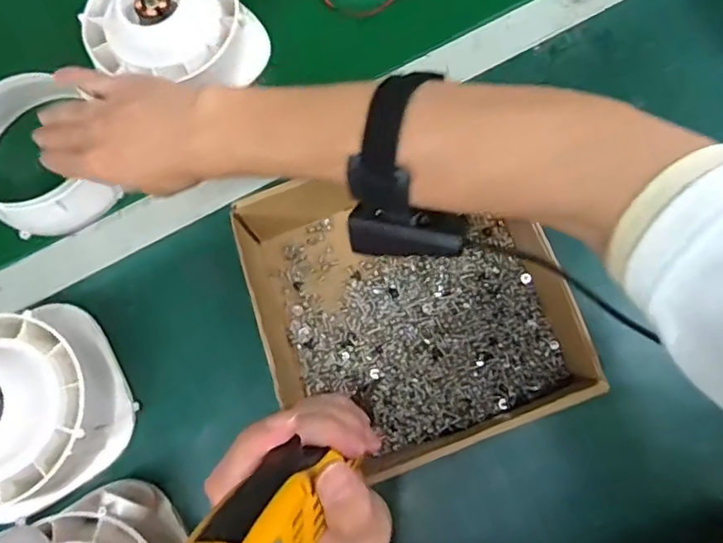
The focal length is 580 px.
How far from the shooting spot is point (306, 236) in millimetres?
470

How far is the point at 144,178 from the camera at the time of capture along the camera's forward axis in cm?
36.7

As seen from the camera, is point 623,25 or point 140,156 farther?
point 623,25

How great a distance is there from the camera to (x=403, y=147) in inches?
11.00

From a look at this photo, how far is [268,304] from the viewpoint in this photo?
1.496 feet

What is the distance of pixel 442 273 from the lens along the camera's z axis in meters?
0.45

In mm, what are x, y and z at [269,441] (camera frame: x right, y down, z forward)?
(-39, 72, 254)

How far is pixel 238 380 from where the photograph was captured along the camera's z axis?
45.0 centimetres

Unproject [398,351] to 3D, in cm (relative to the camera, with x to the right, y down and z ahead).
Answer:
(2.8, 5.9, 44.0)

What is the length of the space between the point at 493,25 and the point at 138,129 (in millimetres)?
324

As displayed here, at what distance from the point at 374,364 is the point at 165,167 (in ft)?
0.67

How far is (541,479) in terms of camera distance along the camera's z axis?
439 millimetres

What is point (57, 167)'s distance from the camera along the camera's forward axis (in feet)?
1.39

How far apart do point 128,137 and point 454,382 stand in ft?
0.91

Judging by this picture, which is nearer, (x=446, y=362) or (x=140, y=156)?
(x=140, y=156)

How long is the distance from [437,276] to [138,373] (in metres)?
0.24

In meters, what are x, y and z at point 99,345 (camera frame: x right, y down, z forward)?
(-0.201, 0.056, 0.463)

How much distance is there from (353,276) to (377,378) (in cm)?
8.0

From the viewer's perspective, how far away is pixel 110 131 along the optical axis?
14.44 inches

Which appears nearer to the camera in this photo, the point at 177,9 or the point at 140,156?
the point at 140,156

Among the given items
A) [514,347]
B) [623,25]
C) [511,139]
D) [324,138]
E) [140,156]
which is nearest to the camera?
[511,139]

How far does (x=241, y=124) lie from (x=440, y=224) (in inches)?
4.80

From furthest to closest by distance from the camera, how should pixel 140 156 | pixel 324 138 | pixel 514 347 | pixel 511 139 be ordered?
pixel 514 347, pixel 140 156, pixel 324 138, pixel 511 139
